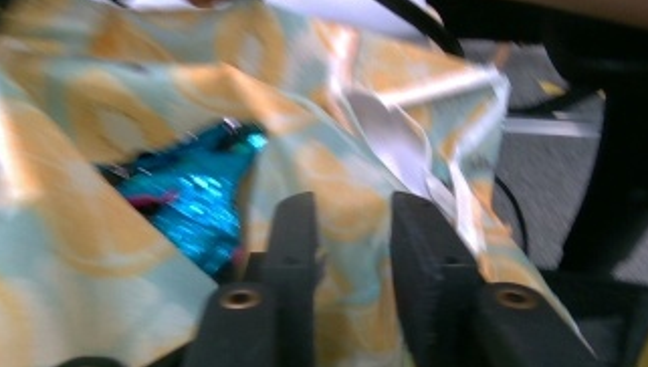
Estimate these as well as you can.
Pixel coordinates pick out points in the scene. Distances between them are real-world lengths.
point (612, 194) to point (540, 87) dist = 1159 mm
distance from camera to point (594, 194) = 371 mm
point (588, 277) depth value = 371 mm
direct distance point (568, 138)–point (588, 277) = 1010 mm
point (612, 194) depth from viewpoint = 359 mm
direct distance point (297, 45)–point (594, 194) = 308 mm
